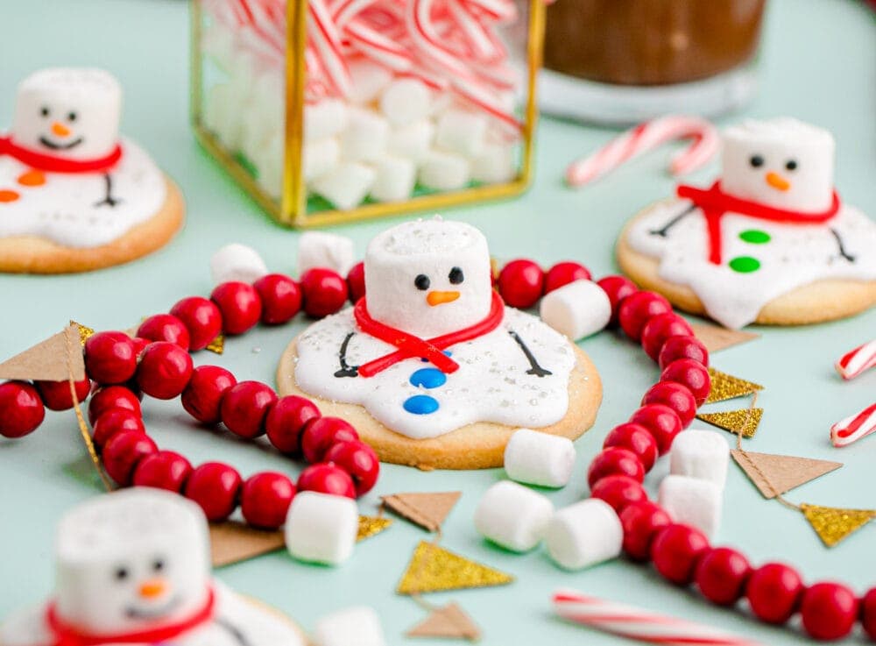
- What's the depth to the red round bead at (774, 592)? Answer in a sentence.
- Relative to the camera, the red round bead at (774, 592) sits at a depth of 39.8 centimeters.
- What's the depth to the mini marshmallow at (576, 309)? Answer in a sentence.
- Relative to the camera, the mini marshmallow at (576, 309) sits at a depth of 49.5 centimeters.
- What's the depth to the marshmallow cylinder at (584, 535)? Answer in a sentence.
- Relative to the camera, the marshmallow cylinder at (584, 535) sits at a depth of 41.0 centimeters.
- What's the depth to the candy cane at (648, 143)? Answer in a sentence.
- Relative to the camera, the candy cane at (648, 143) sits at a depth of 61.4 centimeters.
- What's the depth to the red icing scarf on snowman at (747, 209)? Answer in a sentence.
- Relative to the camera, the red icing scarf on snowman at (747, 209) sits at a depth of 52.7 centimeters.
